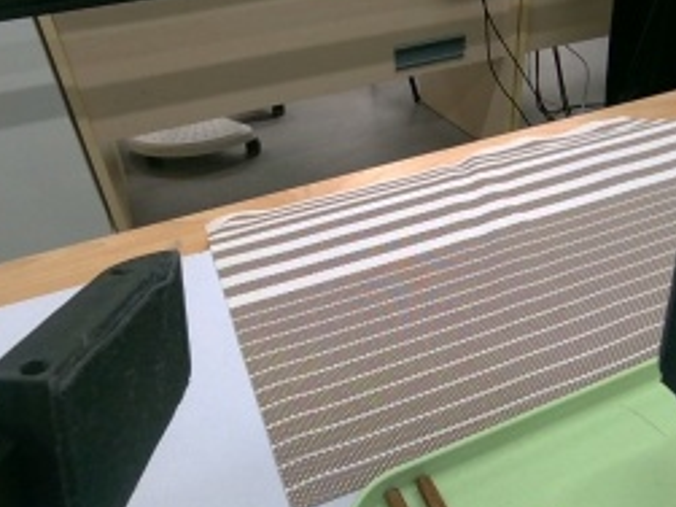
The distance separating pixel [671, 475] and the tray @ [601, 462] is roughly 28 mm.
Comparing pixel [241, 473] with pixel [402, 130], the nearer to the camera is pixel [241, 473].
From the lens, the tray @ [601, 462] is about 255 mm away.
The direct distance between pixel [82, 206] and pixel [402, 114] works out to 1179 mm.
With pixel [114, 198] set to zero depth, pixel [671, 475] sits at -1182 mm.
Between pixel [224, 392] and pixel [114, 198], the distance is 1230 mm.
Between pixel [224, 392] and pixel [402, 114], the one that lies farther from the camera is pixel [402, 114].
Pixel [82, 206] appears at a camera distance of 1407 mm.
